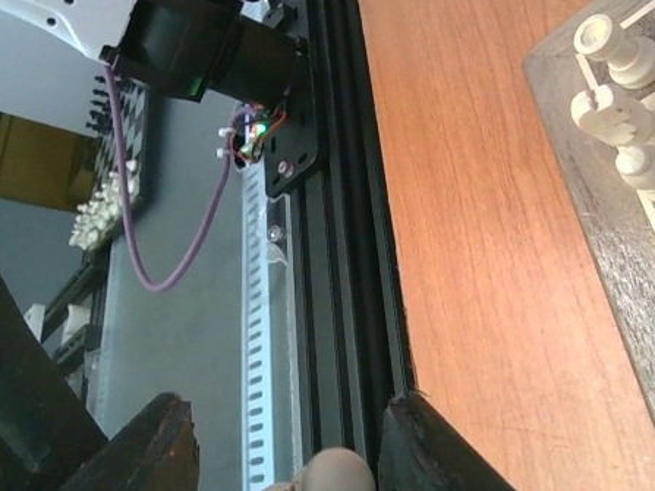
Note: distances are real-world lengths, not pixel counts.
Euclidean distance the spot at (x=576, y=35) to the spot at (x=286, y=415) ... 11.0 inches.
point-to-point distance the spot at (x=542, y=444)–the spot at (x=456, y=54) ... 8.0 inches.
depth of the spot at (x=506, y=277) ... 10.5 inches.
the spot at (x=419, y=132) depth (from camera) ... 13.0 inches.
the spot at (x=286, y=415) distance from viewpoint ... 14.9 inches.
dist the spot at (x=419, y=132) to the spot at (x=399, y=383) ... 5.5 inches.
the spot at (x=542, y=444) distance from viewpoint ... 9.3 inches.
